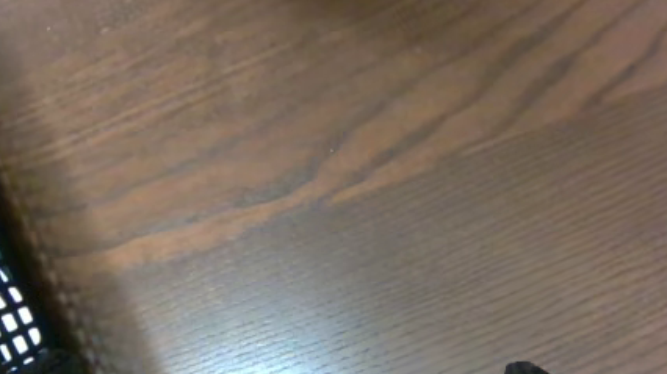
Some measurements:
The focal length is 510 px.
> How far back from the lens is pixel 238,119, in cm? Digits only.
27.5
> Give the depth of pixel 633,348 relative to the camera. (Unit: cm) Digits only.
28.1
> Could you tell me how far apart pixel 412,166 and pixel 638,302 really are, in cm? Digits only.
14.0
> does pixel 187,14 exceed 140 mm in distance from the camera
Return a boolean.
True
